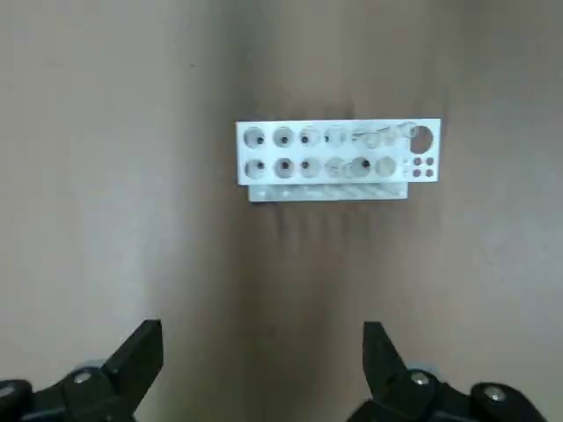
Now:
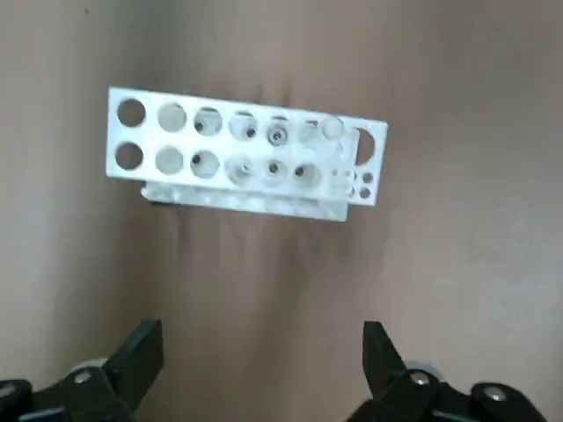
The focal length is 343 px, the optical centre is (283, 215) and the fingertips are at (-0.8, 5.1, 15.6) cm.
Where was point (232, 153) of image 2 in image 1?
[330, 157]
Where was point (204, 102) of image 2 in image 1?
[306, 123]
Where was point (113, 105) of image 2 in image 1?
[241, 134]
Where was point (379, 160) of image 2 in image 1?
[437, 147]
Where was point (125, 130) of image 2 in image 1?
[250, 151]
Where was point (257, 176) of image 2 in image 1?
[349, 171]
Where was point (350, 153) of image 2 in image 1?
[415, 145]
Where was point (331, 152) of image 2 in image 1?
[401, 146]
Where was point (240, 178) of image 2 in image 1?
[337, 174]
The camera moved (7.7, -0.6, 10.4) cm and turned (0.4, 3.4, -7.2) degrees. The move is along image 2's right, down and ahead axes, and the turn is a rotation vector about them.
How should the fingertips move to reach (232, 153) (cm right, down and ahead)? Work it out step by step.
Match in image 1: (330, 157)
Lens distortion: small
With the camera's turn undone = (330, 157) rotated by (-0.4, -3.4, 7.2) degrees = (316, 165)
Shift in x = 316 - 232 = 84 px
Pixels from centre = 316 - 283 = 33 px
Depth = (focal length * move right - pixels from centre * move ahead) / shift = (343 * 7.7 - 33 * 10.4) / 84 = (2641.1 - 343.2) / 84 = 2297.9 / 84 = 27.4 cm
Right of the camera = (x - centre x) * depth / focal length = (232 - 283) * 27.4 / 343 = -4.1 cm
Down from the camera = (y - centre y) * depth / focal length = (153 - 215) * 27.4 / 343 = -5.0 cm
Offset = (right, down, depth) - fingertips = (-4.1, -5.0, 27.4) - (-0.8, 5.1, 15.6) = (-3.3, -10.1, 11.8) cm
Between the fingers? no
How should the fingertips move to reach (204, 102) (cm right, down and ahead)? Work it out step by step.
Match in image 1: (306, 123)
Lens distortion: small
With the camera's turn undone = (306, 123) rotated by (-0.4, -3.4, 7.2) degrees = (297, 128)
Shift in x = 297 - 204 = 93 px
Pixels from centre = 297 - 283 = 14 px
Depth = (focal length * move right - pixels from centre * move ahead) / shift = (343 * 7.7 - 14 * 10.4) / 93 = (2641.1 - 145.6) / 93 = 2495.5 / 93 = 26.8 cm
Right of the camera = (x - centre x) * depth / focal length = (204 - 283) * 26.8 / 343 = -6.2 cm
Down from the camera = (y - centre y) * depth / focal length = (102 - 215) * 26.8 / 343 = -8.8 cm
Offset = (right, down, depth) - fingertips = (-6.2, -8.8, 26.8) - (-0.8, 5.1, 15.6) = (-5.4, -13.9, 11.2) cm
Between the fingers? no
